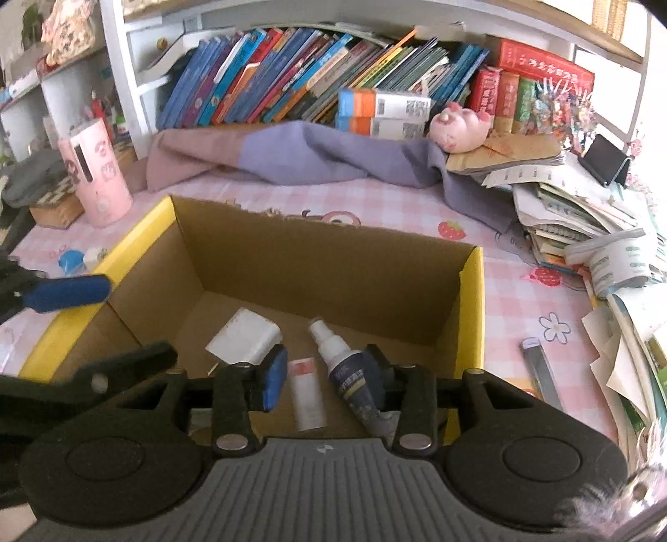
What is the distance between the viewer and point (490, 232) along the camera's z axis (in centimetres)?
37.1

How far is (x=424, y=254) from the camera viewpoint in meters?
0.190

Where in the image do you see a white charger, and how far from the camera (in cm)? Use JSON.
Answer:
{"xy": [246, 338], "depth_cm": 24.2}

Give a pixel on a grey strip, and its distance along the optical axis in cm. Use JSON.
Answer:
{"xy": [540, 371], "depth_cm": 23.1}

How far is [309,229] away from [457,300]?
10.9 centimetres

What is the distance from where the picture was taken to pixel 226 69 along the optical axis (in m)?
0.474

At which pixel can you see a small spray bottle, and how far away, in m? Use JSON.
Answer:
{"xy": [346, 371], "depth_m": 0.216}

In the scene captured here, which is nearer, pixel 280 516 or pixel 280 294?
pixel 280 516

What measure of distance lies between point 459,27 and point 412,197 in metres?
0.370

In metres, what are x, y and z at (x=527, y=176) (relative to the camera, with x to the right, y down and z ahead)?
(0.259, -0.128, 0.317)

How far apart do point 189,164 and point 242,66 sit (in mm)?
216

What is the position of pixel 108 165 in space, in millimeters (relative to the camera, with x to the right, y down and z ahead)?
(-329, -172, 369)

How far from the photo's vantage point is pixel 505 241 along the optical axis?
35.8 cm

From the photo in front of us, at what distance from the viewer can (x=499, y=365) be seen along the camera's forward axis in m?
0.244

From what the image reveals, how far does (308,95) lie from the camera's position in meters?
0.504

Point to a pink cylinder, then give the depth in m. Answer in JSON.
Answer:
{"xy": [96, 179], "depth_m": 0.359}

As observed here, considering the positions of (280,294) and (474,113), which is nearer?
(280,294)

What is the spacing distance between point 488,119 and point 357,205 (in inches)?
10.44

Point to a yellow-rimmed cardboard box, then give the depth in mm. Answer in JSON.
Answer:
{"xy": [473, 300], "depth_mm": 153}

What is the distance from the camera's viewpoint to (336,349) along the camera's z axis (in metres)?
0.234

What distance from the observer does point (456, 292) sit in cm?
19.8

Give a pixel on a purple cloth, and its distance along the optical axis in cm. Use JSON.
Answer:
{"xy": [325, 159], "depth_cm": 45.6}

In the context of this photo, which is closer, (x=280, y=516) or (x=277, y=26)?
(x=280, y=516)
